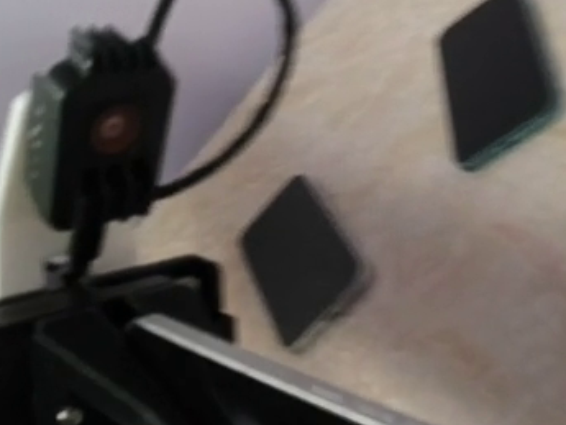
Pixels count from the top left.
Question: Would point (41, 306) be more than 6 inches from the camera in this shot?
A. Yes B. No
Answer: A. Yes

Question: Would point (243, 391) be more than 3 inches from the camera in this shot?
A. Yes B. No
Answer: A. Yes

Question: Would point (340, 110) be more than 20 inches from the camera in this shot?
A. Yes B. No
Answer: A. Yes

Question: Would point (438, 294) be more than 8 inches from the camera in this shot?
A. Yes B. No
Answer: A. Yes

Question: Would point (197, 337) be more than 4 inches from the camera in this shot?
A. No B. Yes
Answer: B. Yes

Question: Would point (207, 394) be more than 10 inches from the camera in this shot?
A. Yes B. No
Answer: B. No

